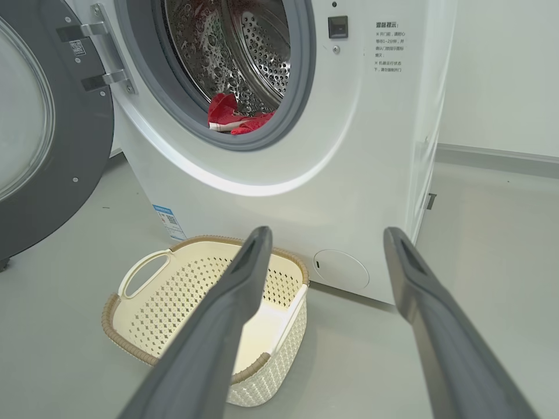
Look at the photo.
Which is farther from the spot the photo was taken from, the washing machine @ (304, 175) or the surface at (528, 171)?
I think the surface at (528, 171).

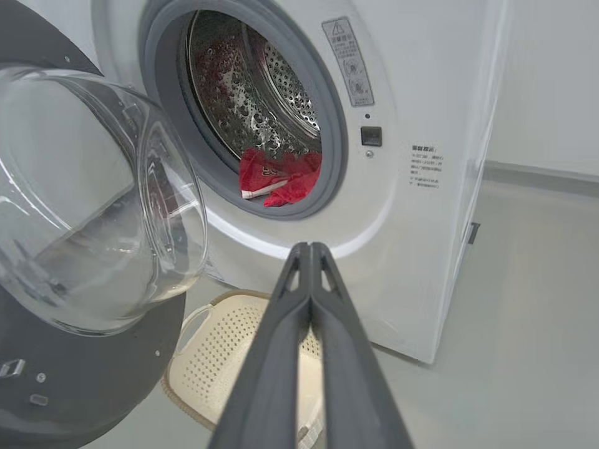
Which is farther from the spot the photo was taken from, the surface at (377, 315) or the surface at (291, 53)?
I think the surface at (377, 315).

